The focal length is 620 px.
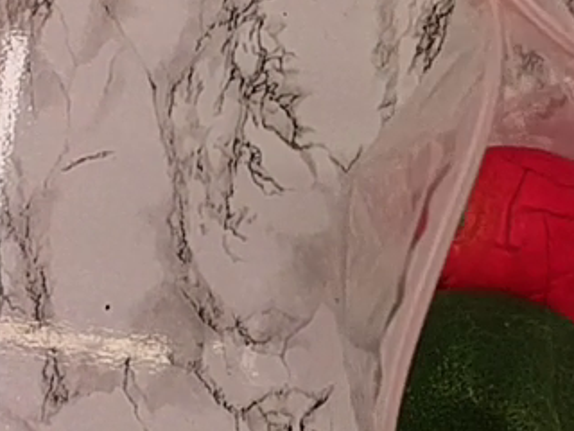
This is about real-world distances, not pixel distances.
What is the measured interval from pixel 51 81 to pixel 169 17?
7.3cm

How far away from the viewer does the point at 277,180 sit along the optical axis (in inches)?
12.41

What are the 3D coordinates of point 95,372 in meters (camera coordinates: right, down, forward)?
(-0.094, 0.076, 0.286)

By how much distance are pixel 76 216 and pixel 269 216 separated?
0.321ft

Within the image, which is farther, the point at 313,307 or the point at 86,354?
the point at 313,307

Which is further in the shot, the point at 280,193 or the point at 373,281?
the point at 280,193

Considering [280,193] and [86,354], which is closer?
[86,354]

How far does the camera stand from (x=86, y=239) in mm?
295

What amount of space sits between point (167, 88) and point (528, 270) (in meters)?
0.212

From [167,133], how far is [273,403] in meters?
0.144

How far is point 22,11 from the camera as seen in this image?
309 millimetres

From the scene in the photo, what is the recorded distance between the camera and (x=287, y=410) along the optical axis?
0.297 meters

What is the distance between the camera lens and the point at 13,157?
0.972ft

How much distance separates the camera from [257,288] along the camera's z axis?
305 millimetres

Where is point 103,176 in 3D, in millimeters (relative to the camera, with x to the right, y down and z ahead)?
(-93, -18, 302)

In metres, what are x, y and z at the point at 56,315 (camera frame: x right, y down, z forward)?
(-0.113, 0.049, 0.287)

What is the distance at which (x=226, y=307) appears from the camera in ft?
0.987

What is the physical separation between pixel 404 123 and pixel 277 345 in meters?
0.134

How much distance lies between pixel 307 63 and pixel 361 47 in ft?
0.110

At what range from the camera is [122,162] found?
30.5 cm

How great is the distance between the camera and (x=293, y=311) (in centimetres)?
30.5
